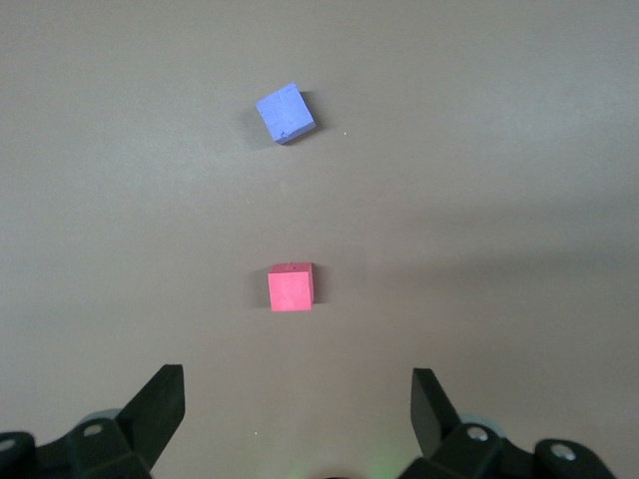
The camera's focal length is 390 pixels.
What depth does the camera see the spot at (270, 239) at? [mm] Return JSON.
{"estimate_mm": 620}

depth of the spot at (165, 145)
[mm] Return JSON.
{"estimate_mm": 599}

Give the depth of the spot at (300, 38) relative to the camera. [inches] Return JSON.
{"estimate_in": 22}

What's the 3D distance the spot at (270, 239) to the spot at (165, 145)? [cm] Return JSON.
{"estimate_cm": 22}

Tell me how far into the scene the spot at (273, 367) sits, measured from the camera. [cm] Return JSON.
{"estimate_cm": 66}

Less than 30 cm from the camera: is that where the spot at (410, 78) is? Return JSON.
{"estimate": false}

